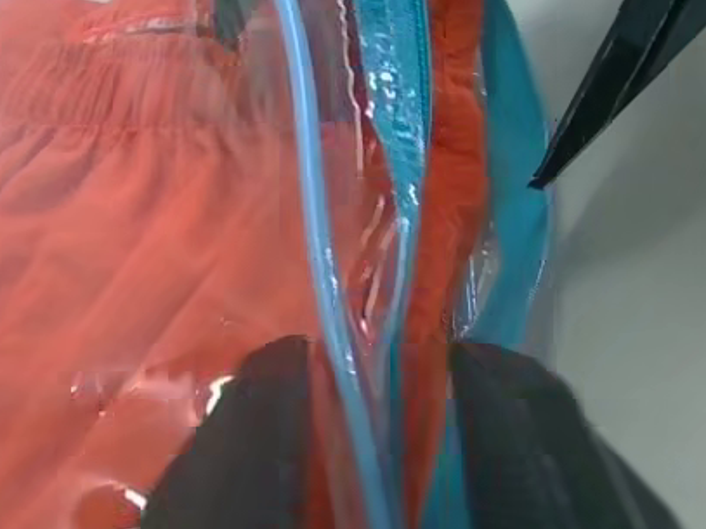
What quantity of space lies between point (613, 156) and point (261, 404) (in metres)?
0.12

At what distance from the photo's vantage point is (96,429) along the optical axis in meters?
0.11

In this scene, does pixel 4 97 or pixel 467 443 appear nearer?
pixel 467 443

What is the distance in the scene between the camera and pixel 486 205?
12.8 cm

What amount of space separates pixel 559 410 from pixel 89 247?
0.11 metres

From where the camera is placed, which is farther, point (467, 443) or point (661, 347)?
point (661, 347)

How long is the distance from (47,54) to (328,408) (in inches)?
5.89

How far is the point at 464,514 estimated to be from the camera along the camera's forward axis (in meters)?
0.09

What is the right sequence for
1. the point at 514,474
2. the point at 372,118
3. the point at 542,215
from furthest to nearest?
the point at 542,215
the point at 372,118
the point at 514,474

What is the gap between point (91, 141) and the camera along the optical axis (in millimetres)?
164

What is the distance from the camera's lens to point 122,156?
0.16 metres

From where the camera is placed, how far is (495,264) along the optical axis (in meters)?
0.14

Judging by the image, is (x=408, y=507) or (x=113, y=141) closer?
(x=408, y=507)

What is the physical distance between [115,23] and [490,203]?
119mm

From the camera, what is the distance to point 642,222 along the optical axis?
0.15 metres

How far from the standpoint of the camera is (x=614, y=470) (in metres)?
0.07

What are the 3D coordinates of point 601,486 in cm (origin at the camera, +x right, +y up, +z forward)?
(2.3, -2.1, 6.3)

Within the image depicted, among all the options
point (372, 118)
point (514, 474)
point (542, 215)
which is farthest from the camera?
point (542, 215)

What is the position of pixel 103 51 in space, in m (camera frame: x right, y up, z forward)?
(-0.065, 0.056, 0.182)

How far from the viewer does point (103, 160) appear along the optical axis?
159 millimetres

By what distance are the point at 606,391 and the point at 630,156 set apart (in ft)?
0.20

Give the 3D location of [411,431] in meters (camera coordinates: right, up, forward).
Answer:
(0.008, -0.022, 0.089)

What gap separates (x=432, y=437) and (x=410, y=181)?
1.47 inches
